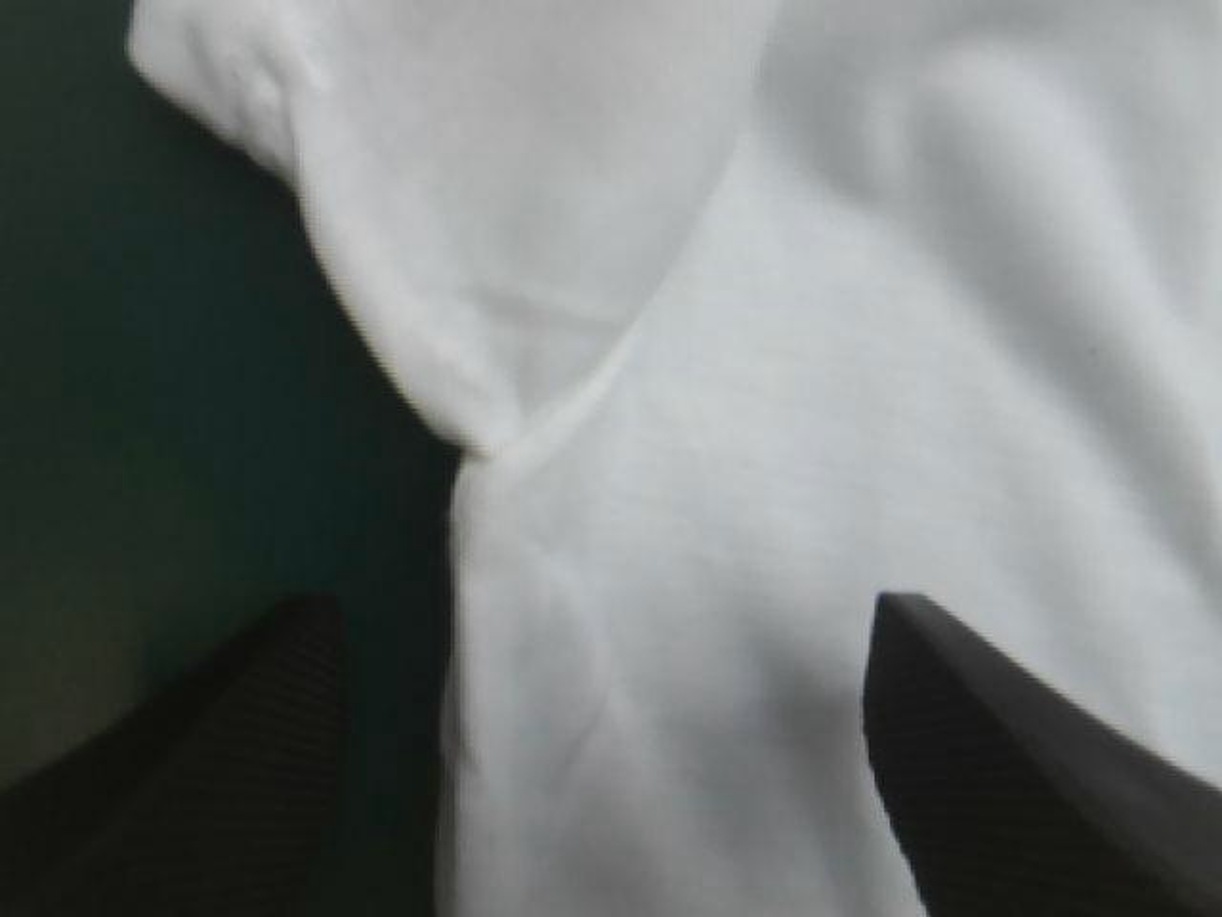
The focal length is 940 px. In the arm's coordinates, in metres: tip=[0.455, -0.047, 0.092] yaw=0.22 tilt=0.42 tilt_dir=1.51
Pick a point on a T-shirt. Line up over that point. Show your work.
T-shirt: at (795, 310)
Where the gripper would land: (604, 640)
Error right in the image: about 0.030 m
Error up in the image: about 0.047 m
Image right, in the arm's axes = (cos(yaw), sin(yaw)) = (cos(0.22), sin(0.22)) = (0.976, 0.218)
Image up, in the arm's axes = (-sin(yaw), cos(yaw)) = (-0.218, 0.976)
Move = error right * image right + error up * image up = 0.030 * (0.976, 0.218) + 0.047 * (-0.218, 0.976) = (0.019, 0.052) m
Goal = tip + move = (0.455, -0.047) + (0.019, 0.052) = (0.474, 0.005) m
Distance to move = sqrt(0.019^2 + 0.052^2) = 0.055 m
Lined up already (within 0.02 m)? 0.055 >= 0.02, so no
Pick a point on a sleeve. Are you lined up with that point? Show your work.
Sleeve: at (503, 163)
Where the gripper would land: (604, 640)
Error right in the image: about -0.013 m
Error up in the image: about 0.067 m
Image right, in the arm's axes = (cos(yaw), sin(yaw)) = (cos(0.22), sin(0.22)) = (0.976, 0.218)
Image up, in the arm's axes = (-sin(yaw), cos(yaw)) = (-0.218, 0.976)
Move = error right * image right + error up * image up = -0.013 * (0.976, 0.218) + 0.067 * (-0.218, 0.976) = (-0.027, 0.063) m
Goal = tip + move = (0.455, -0.047) + (-0.027, 0.063) = (0.428, 0.016) m
Distance to move = sqrt((-0.027)^2 + 0.063^2) = 0.069 m
Lined up (within 0.02 m)? 0.069 >= 0.02, so no
